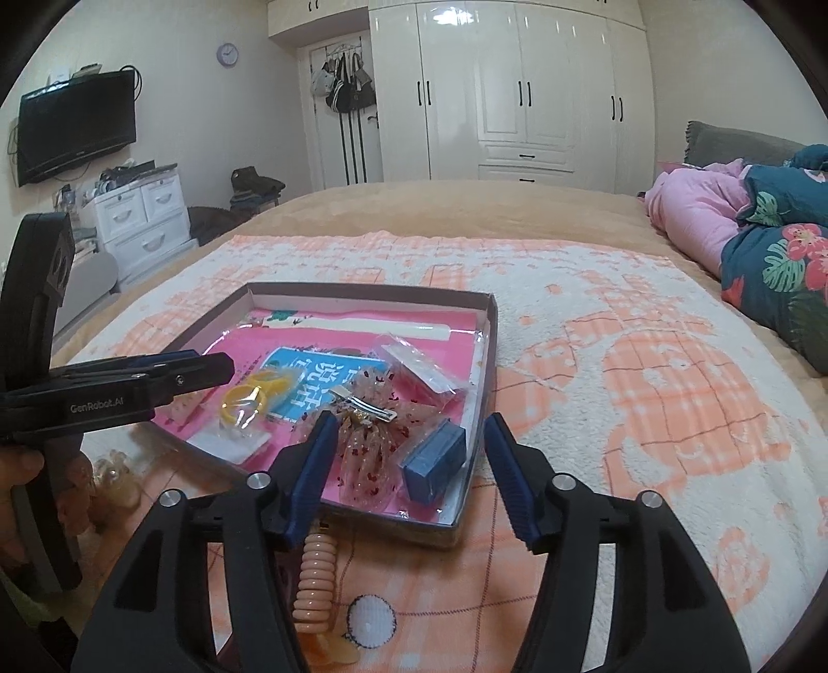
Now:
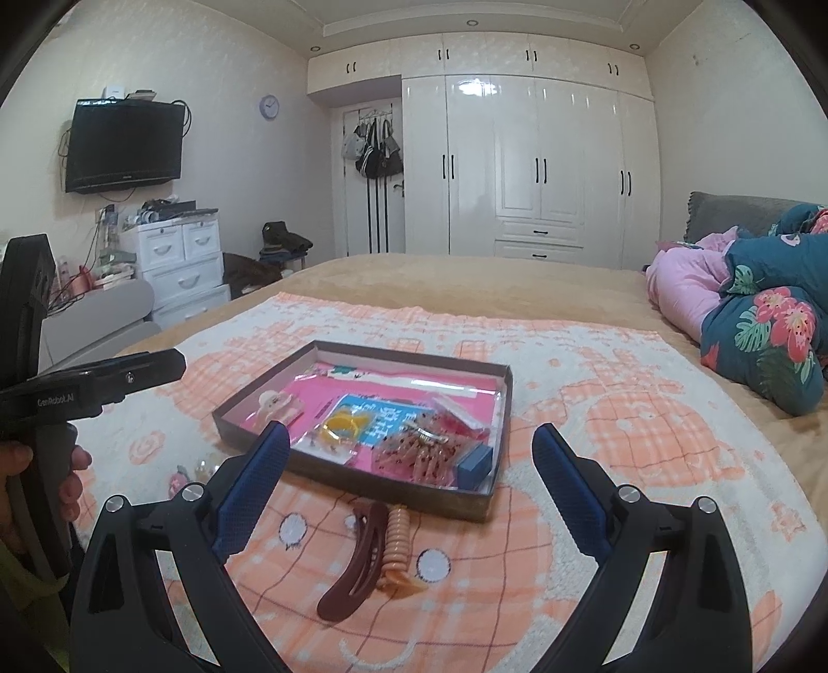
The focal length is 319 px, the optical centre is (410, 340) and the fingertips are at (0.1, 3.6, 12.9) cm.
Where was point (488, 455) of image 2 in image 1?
[458, 442]
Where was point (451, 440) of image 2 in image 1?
[402, 415]
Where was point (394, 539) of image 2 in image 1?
[307, 586]
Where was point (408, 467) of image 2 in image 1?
[336, 461]
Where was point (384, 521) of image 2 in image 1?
[296, 554]
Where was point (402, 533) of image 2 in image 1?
[320, 576]
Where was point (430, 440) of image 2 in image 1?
[367, 419]
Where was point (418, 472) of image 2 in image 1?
[348, 472]
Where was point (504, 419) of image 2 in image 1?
[487, 373]
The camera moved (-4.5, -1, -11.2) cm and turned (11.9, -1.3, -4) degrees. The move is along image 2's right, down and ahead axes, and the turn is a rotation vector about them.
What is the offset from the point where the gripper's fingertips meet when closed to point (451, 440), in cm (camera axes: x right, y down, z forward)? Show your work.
In image 1: (402, 415)
Lens distortion: small
Without the rotation = (402, 415) rotated by (-11.9, 1.3, 4) degrees = (401, 489)
Disparity in x = 401 - 451 = -50 px
Pixels from centre = 401 - 410 = -9 px
Depth = (focal length * move right - pixels from centre * move ahead) / disparity = (319 * (-4.5) - (-9) * (-11.2)) / (-50) = (-1435.5 - 100.8) / (-50) = -1536.3 / (-50) = 30.7 cm
Right of the camera: about 4.1 cm
Down from the camera: about 10.0 cm
From the fingertips = (right, down, depth) - fingertips = (4.1, 10.0, 30.7) - (0.1, 3.6, 12.9) = (4.0, 6.4, 17.8) cm
Would the fingertips close on that exact spot? no
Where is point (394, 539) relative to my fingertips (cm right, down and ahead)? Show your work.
In image 1: (307, 586)
Lens distortion: too large to triangulate
Depth: about 20.0 cm
Right of the camera: about -1.2 cm
Down from the camera: about 14.5 cm
From the fingertips = (right, down, depth) - fingertips = (-1.2, 14.5, 20.0) - (0.1, 3.6, 12.9) = (-1.3, 10.9, 7.1) cm
Would the fingertips close on that exact spot? no
